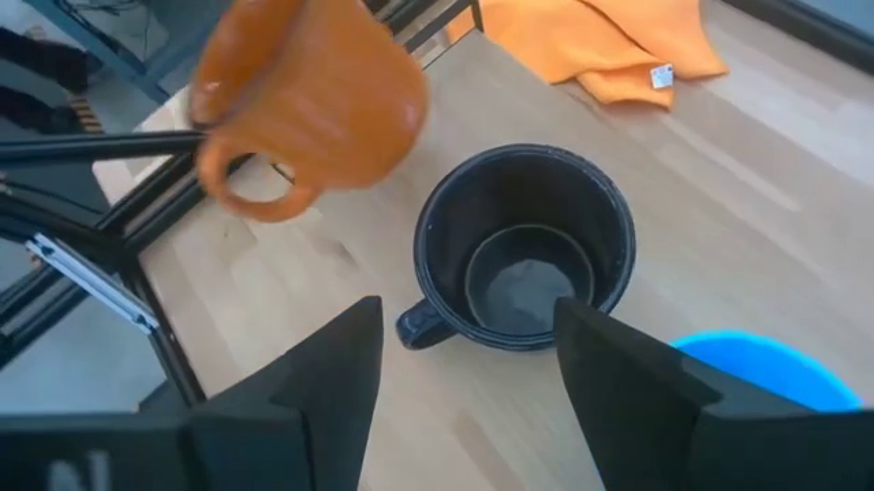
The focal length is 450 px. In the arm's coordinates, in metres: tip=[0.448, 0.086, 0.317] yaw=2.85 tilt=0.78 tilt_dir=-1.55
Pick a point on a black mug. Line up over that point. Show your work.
Black mug: at (526, 259)
Where the gripper would land: (553, 391)
Gap right in the picture ≈ -0.002 m
Gap up in the picture ≈ 0.073 m
Picture right, in the arm's axes = (cos(yaw), sin(yaw)) = (cos(2.85), sin(2.85)) = (-0.958, 0.287)
Picture up, in the arm's axes = (-sin(yaw), cos(yaw)) = (-0.287, -0.958)
Move = gap right × picture right + gap up × picture up = -0.002 × (-0.958, 0.287) + 0.073 × (-0.287, -0.958) = (-0.019, -0.071) m
New position = tip + move = (0.448, 0.086) + (-0.019, -0.071) = (0.429, 0.015) m
Length of the move = √((-0.019)² + (-0.071)²) = 0.073 m
Already lined up (within 0.02 m)? 0.073 ≥ 0.02, so no
